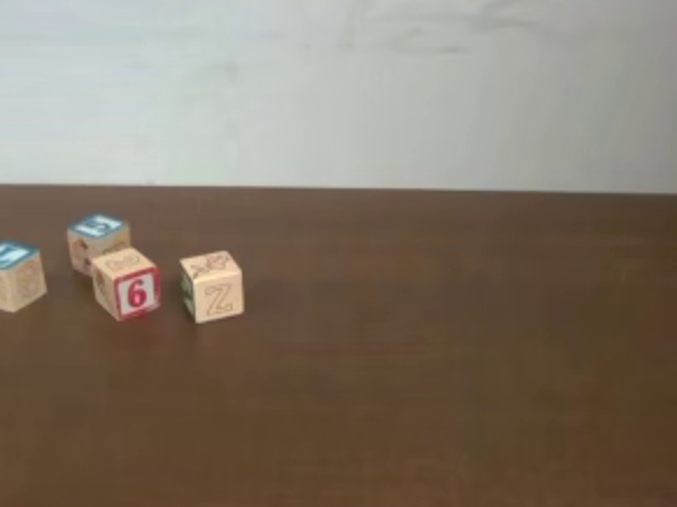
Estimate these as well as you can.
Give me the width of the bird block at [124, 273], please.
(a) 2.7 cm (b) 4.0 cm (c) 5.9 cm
b
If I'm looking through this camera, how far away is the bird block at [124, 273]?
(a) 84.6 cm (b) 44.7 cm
b
